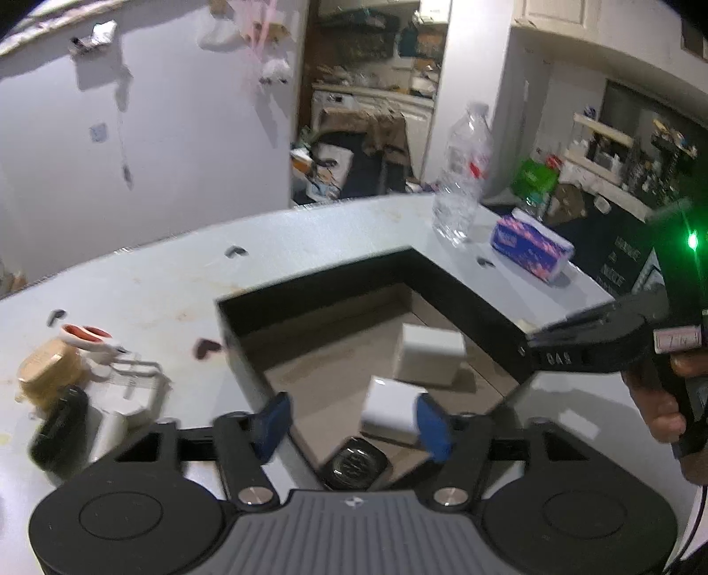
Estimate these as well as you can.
[INFO] the spot at pixel (x=407, y=79) depth: 224.0 centimetres
[INFO] the black box at (x=459, y=298) depth: 29.2 centimetres
[INFO] extra camera distance the spot at pixel (x=623, y=288) compared to the small white charger at (x=389, y=409): 93.9 centimetres
